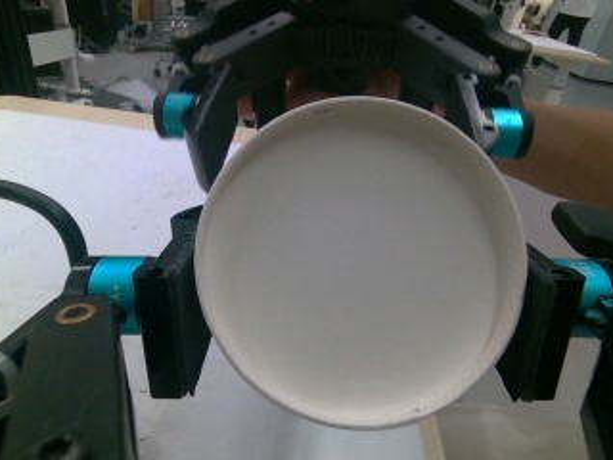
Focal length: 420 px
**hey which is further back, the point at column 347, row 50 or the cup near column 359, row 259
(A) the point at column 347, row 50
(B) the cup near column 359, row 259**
A

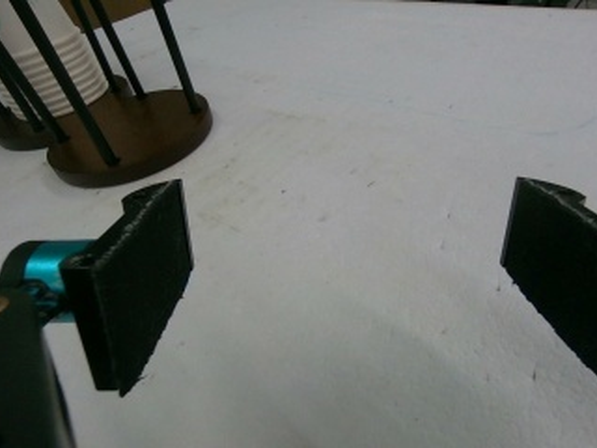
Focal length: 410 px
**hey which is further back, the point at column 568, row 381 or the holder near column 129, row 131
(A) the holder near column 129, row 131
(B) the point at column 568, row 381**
A

